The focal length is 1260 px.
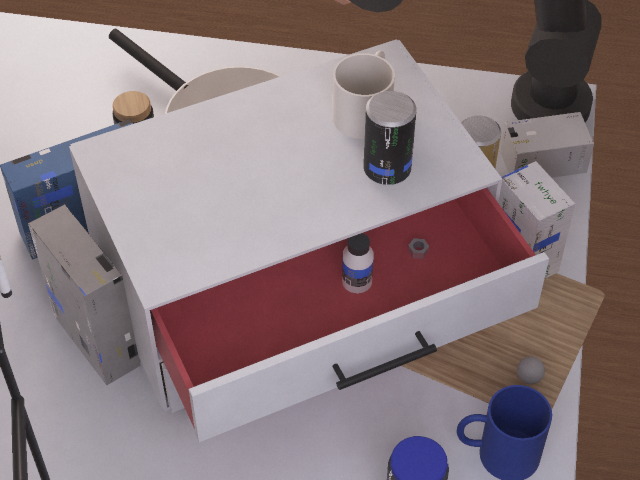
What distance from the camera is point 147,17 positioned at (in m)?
3.682

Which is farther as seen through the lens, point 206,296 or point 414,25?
point 414,25

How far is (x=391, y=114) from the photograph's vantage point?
1.629 meters

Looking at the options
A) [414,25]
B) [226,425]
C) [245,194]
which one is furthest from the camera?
[414,25]

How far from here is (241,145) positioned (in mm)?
1761

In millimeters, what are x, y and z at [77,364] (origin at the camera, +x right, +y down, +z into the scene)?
(-353, 181, 1831)

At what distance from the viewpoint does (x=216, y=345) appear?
5.555ft

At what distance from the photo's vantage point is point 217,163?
1740mm

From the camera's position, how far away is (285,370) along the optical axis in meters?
1.565

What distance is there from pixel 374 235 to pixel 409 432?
0.285 meters

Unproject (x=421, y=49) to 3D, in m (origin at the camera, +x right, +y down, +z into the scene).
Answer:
(0.291, -0.545, 3.598)

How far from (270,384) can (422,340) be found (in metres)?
0.208

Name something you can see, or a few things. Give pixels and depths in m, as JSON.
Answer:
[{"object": "box", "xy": [538, 211], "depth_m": 1.798}, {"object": "mug", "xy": [515, 420], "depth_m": 1.742}]

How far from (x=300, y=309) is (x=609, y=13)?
7.489ft

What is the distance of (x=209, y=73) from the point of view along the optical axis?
2.146m

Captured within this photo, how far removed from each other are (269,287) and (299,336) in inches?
3.66

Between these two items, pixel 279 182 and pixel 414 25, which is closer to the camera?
pixel 279 182

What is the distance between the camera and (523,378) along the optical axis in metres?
1.788
